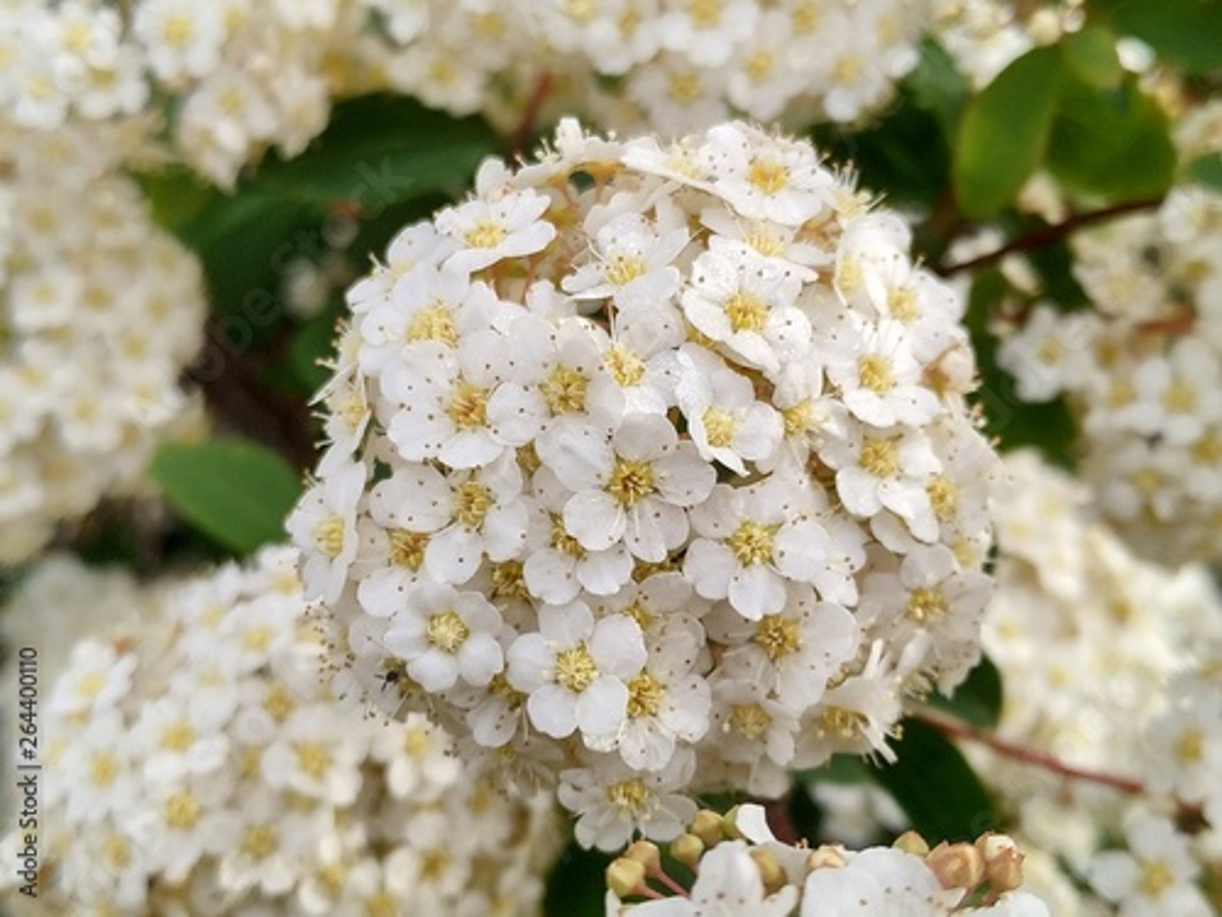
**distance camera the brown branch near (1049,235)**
19.3 cm

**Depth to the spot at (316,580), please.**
14.7 cm

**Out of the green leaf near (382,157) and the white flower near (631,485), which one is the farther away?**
the green leaf

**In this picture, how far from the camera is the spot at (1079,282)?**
19.7 cm

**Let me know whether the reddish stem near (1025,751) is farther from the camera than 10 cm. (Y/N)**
Y

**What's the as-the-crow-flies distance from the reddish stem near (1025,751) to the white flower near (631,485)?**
6.0 cm

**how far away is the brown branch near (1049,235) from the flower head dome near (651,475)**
6.3 cm

